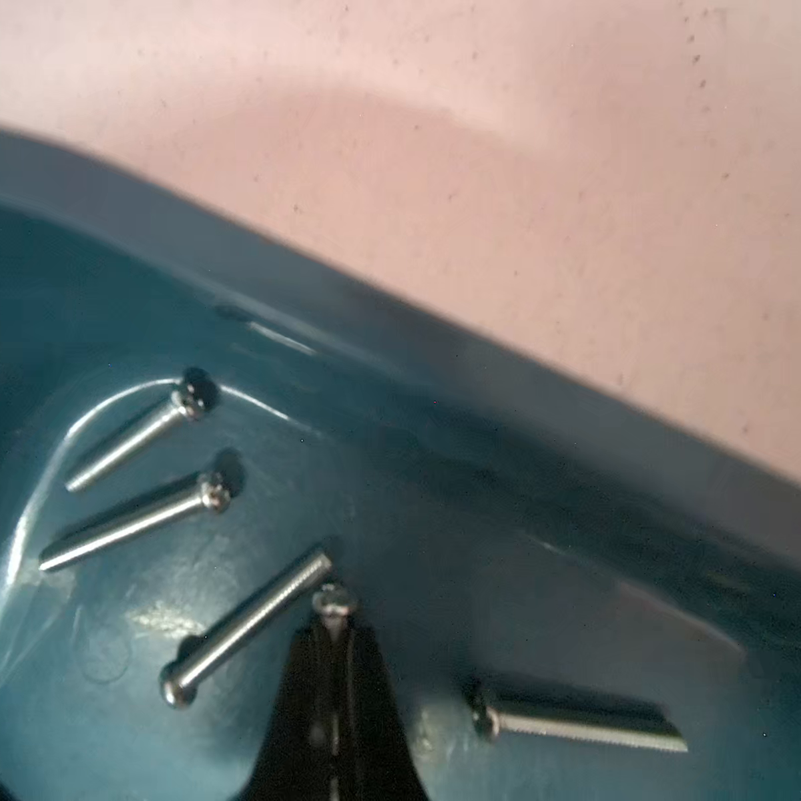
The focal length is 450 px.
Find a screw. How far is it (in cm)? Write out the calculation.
Pixel: (193, 669)
Opposite edges: (165, 697), (322, 550)
Size in pixels = √((322 - 165)² + (697 - 550)²) = 215 px
Actual size ≈ 4.6 cm
Depth = focal length · actual size / size in pixels = 450 · 4.6 / 215 = 9.6 cm
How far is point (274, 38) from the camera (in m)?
0.096
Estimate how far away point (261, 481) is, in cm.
9.6
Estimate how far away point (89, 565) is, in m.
0.099
